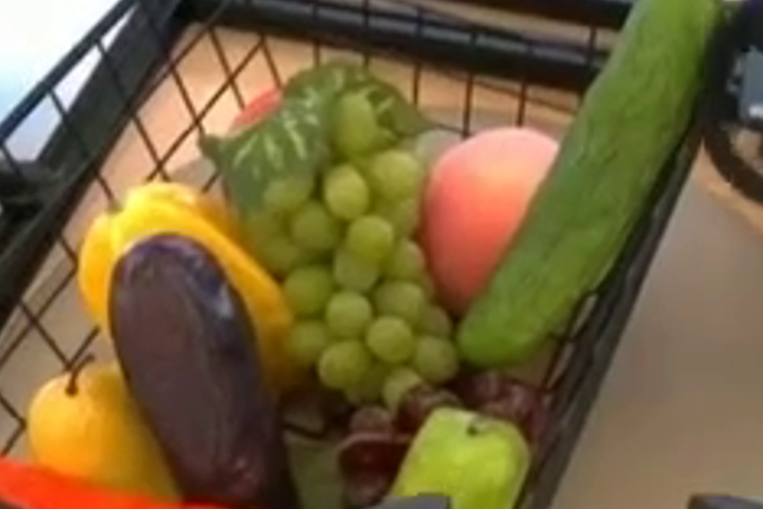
[request] Would cropping away the right half of this picture keep the eggplant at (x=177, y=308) in view?
[reply] yes
[request] If this photo were printed and then turned round through a half circle, which side would the eggplant be on, left or right?
[reply] right
